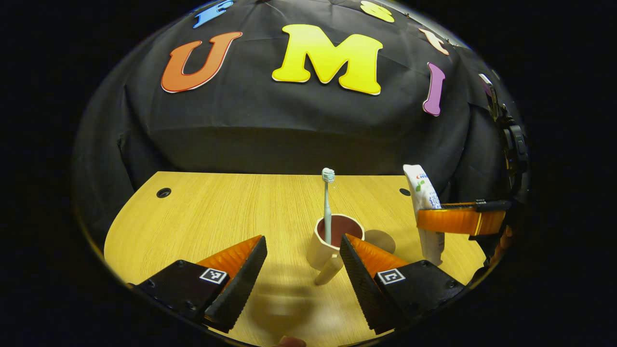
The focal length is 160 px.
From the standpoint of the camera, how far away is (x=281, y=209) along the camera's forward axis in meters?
0.362

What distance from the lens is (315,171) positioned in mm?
555

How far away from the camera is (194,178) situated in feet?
1.350

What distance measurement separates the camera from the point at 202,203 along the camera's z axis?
323mm

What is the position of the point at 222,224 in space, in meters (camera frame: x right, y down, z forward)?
(-0.181, 0.115, 0.282)

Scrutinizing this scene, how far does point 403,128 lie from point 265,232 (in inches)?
24.65

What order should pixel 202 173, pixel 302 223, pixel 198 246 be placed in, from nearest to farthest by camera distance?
pixel 198 246
pixel 302 223
pixel 202 173

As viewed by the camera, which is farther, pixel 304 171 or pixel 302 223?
pixel 304 171

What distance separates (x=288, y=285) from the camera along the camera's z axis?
0.189 metres

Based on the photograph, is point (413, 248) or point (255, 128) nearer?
point (413, 248)

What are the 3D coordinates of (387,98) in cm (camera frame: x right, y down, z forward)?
(28.6, -31.9, 42.5)

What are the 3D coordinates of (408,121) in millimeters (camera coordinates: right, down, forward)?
(407, -254, 486)

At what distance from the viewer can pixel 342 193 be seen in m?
0.459

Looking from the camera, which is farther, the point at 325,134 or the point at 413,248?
the point at 325,134

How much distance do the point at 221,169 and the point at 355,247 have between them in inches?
19.83

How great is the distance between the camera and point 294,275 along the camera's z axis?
0.207m

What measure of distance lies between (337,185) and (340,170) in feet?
0.315

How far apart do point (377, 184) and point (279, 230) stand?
0.407m

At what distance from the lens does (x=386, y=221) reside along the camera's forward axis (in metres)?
0.354

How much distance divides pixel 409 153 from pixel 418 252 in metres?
0.501

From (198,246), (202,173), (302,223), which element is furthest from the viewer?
(202,173)

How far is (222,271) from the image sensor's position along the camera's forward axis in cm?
6.9
